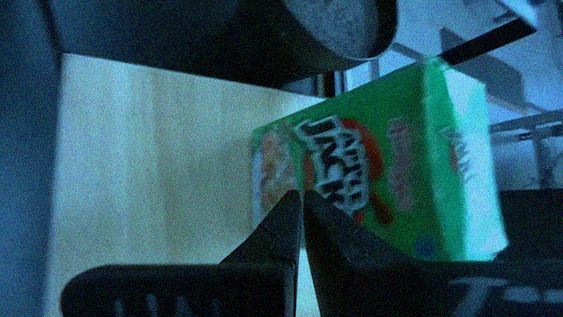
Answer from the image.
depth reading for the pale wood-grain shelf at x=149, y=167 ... 6.4 inches.
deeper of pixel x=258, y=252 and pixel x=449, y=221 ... Pixel x=449, y=221.
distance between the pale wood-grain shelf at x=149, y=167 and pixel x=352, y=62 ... 5.7 inches.
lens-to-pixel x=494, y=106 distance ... 96.0 inches.
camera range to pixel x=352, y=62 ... 7.6 inches.
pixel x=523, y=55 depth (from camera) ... 117.8 inches.
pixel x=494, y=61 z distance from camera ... 101.9 inches.
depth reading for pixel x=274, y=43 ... 7.7 inches.
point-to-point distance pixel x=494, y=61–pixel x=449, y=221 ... 128.6 inches.
